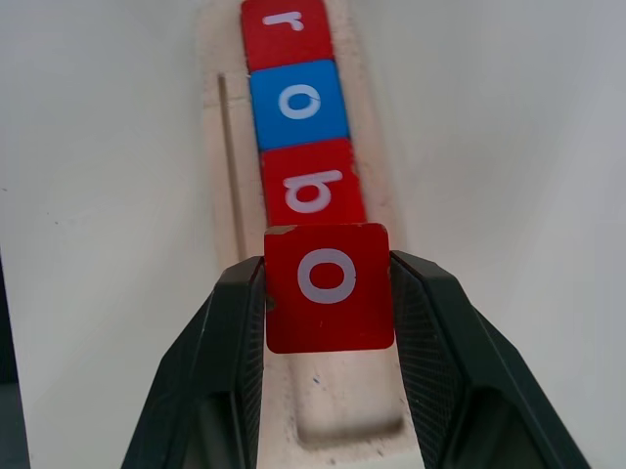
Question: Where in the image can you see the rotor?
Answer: Rotor not visible

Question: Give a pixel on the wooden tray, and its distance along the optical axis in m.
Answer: [220, 147], 0.141 metres

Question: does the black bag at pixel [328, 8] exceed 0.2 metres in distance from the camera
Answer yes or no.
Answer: Not visible

